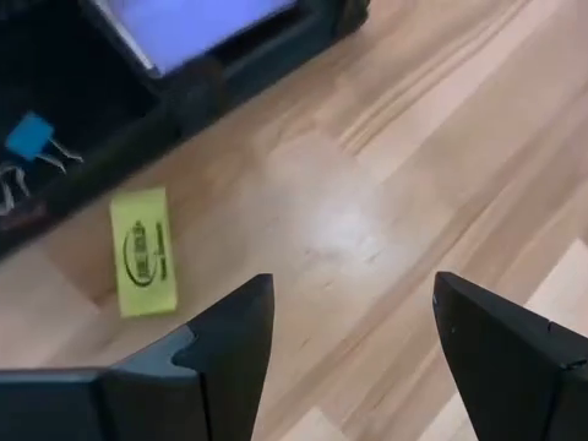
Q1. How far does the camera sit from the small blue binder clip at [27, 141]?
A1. Approximately 16.0 cm.

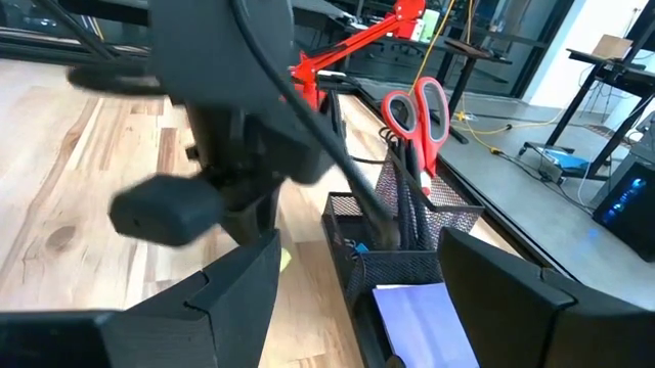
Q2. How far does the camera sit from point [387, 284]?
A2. Approximately 28.5 cm.

